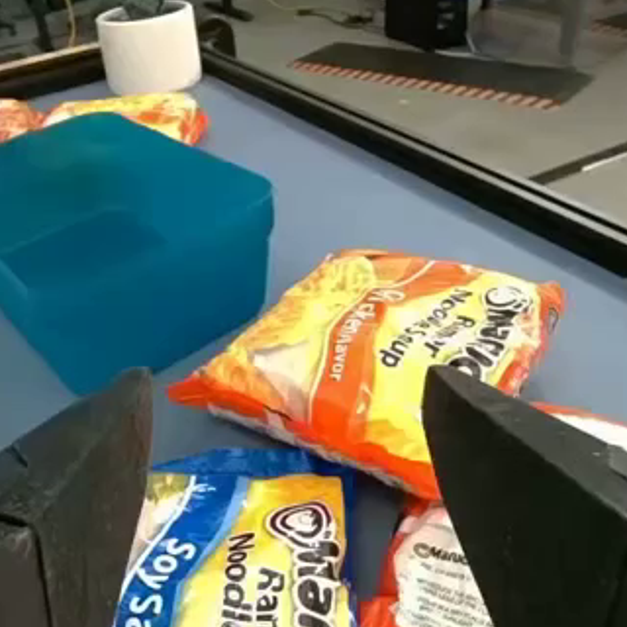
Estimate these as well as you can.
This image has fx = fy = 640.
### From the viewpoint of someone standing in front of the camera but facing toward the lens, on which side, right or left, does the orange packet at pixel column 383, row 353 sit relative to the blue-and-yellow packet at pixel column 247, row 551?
left

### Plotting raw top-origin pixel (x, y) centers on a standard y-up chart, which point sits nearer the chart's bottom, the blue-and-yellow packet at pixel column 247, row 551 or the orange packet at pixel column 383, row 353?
the orange packet

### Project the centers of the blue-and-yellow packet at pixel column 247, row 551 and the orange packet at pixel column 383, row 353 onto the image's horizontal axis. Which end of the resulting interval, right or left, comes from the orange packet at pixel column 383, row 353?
right

